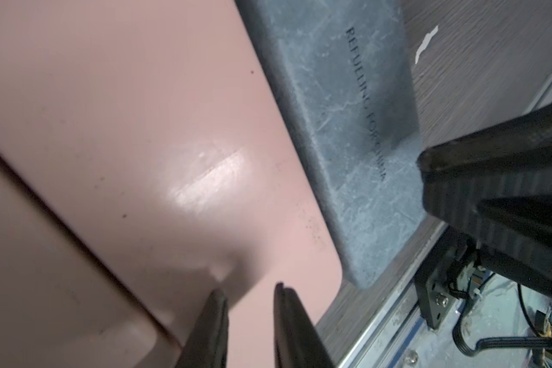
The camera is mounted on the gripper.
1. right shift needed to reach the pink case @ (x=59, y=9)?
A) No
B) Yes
A
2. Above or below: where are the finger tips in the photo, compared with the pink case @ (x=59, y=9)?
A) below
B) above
A
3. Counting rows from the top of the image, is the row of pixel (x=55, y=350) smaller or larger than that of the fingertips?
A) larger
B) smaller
A
